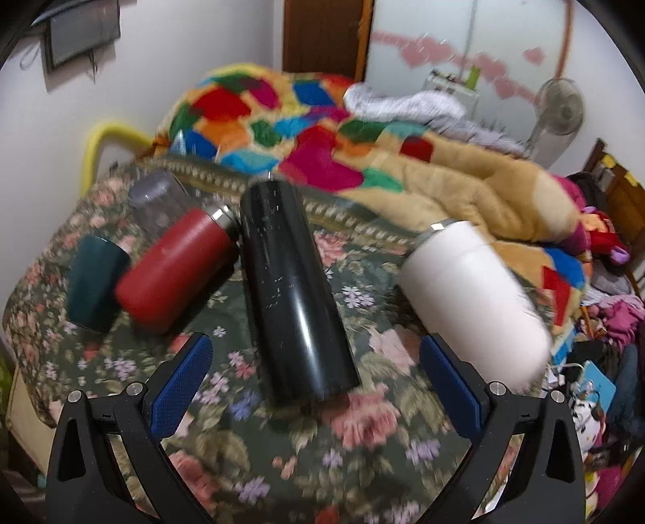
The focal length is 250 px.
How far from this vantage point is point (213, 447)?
0.145 meters

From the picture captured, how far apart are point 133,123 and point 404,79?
1.832m

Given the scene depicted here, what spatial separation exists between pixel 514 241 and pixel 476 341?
443 millimetres

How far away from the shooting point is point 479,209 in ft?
1.359

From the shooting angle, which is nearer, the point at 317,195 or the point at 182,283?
the point at 182,283

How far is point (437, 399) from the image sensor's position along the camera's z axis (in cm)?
17.0

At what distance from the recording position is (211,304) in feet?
0.705

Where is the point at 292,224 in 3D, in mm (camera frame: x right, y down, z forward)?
(-17, -32, 191)

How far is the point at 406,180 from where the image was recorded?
0.482m

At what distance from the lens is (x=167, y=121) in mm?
595

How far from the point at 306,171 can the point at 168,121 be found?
552 millimetres

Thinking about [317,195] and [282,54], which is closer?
[317,195]

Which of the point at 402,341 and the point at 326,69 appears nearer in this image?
the point at 402,341

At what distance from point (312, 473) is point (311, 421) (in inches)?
1.74

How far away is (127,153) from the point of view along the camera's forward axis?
0.983m

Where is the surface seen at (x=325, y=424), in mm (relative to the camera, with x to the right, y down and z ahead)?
(8, 119, 162)

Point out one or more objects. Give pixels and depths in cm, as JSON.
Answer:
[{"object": "red flask", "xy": [177, 270], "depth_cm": 17.8}, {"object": "black flask", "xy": [294, 290], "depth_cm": 15.8}, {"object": "white cup", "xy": [471, 298], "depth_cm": 14.4}]

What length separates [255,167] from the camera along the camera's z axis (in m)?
0.474
